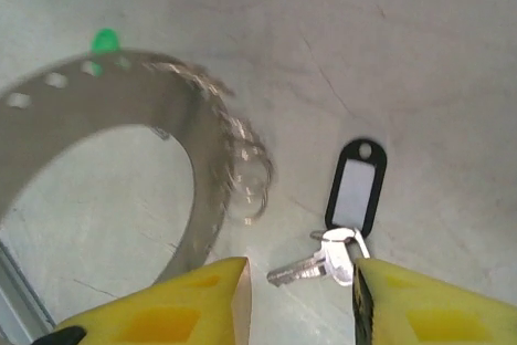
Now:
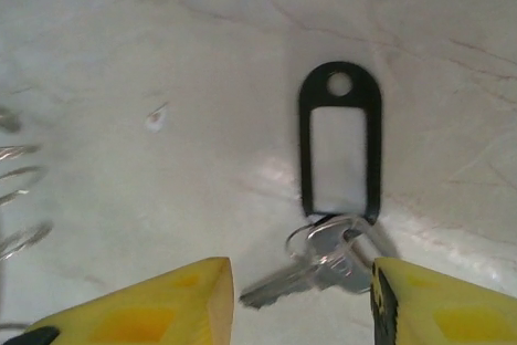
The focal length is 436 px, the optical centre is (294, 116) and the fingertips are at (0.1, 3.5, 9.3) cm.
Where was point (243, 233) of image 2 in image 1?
[283, 231]
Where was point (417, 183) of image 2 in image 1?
[395, 217]
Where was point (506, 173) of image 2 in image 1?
[446, 221]
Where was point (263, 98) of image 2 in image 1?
[320, 150]
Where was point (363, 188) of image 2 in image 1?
[363, 214]
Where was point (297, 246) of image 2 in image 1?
[315, 243]
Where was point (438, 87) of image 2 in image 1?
[417, 164]
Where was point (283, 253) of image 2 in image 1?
[305, 248]
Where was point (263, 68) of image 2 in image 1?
[325, 133]
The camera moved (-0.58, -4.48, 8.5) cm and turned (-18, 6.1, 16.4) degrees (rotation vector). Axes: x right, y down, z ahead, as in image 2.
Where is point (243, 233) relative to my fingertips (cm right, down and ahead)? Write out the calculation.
In image 1: (283, 231)
Lens distortion: small
Corrected for the turn = (283, 231) rotated by (18, -6.1, -16.4) degrees = (250, 98)
Disparity in y = 98 - 233 = -135 px
Pixels from centre = 98 - 116 = -18 px
Depth = (focal length · move down - pixels from centre · move ahead) / disparity = (436 · (-4.48) - (-18) · 8.5) / (-135) = (-1953.28 - (-153)) / (-135) = -1800.28 / (-135) = 13.3 cm
Right of the camera = (x - centre x) · depth / focal length = (243 - 294) · 13.3 / 436 = -1.6 cm
Down from the camera = (y - centre y) · depth / focal length = (233 - 116) · 13.3 / 436 = 3.6 cm
Offset = (right, down, depth) - fingertips = (-1.6, 3.6, 13.3) - (0.1, 3.5, 9.3) = (-1.7, 0.1, 4.0) cm
Would closing now pinch that exact spot? no
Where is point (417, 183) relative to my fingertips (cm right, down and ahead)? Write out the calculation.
In image 1: (395, 217)
Lens distortion: small
Corrected for the turn = (395, 217) rotated by (18, -6.1, -16.4) degrees = (351, 54)
Disparity in y = 54 - 183 = -129 px
Pixels from centre = 54 - 116 = -62 px
Depth = (focal length · move down - pixels from centre · move ahead) / disparity = (436 · (-4.48) - (-62) · 8.5) / (-129) = (-1953.28 - (-527)) / (-129) = -1426.28 / (-129) = 11.1 cm
Right of the camera = (x - centre x) · depth / focal length = (417 - 294) · 11.1 / 436 = 3.1 cm
Down from the camera = (y - centre y) · depth / focal length = (183 - 116) · 11.1 / 436 = 1.7 cm
Offset = (right, down, depth) - fingertips = (3.1, 1.7, 11.1) - (0.1, 3.5, 9.3) = (3.0, -1.8, 1.8) cm
Would closing now pinch that exact spot? no
